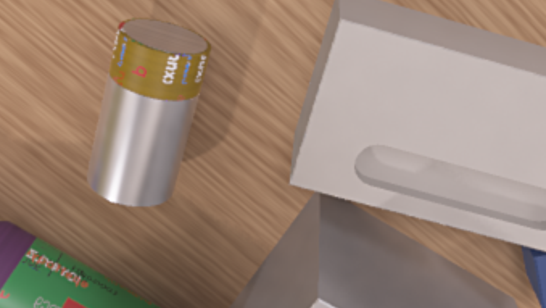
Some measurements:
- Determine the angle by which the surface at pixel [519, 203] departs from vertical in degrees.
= 90
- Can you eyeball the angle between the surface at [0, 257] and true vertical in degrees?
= 21
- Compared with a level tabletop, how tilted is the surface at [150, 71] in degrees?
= 0
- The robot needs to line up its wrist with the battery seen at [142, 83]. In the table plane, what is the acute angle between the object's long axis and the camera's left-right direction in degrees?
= 74
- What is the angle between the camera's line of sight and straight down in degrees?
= 26
